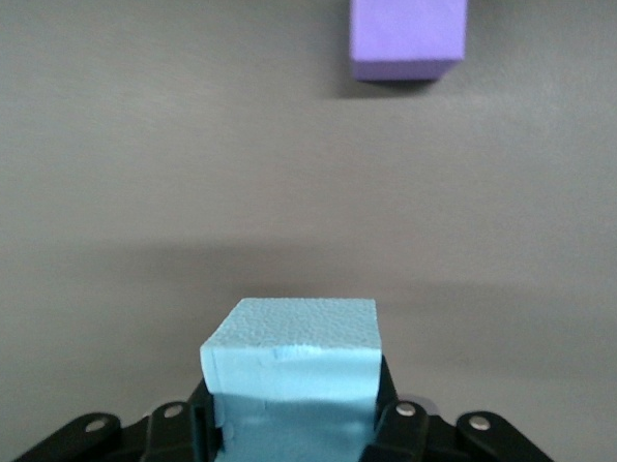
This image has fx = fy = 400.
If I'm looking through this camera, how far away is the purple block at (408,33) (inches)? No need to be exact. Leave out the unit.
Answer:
9
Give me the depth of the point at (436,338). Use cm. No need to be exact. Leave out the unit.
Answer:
31
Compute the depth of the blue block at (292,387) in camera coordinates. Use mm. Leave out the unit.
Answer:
127
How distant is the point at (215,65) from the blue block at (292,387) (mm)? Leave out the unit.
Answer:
248
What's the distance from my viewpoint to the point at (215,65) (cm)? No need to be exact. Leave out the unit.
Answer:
30
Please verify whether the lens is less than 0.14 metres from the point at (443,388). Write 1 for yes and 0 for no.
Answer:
0
